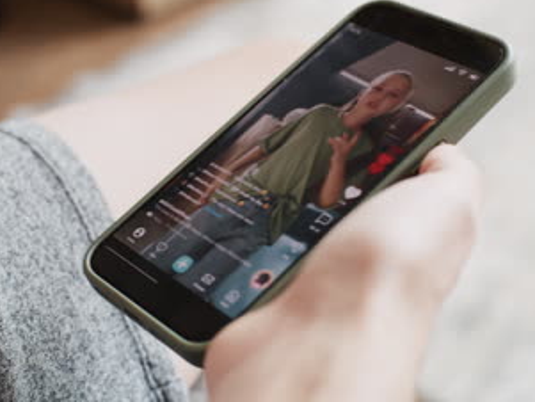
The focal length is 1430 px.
**Question:** How much farther into the scene does point (x=130, y=102) lie than the green phone case at (x=400, y=171) in cm? Roughly is fine. Digits only.
**Answer:** 13

**Question:** What's the straight distance from the green phone case at (x=400, y=171) over to the smartphone at (x=294, y=169) in cm? Roughly is fine. Digits only.
**Answer:** 4

**Question:** Straight-line distance, point (x=130, y=102) to point (x=50, y=155) in cm? Roughly is fine. Digits only.
**Answer:** 6

**Question:** How far from the camera would you say the smartphone at (x=294, y=169) is in cm? Roughly is fine. Digits only.
**Answer:** 48

**Question:** So how far away from us is point (x=13, y=280) in this picture in cm? Roughly is fine. Digits only.
**Answer:** 49

**Question:** I want to know how far point (x=27, y=335) is from the camera. (Unit: cm) Roughly is fine. Digits only.
**Answer:** 49

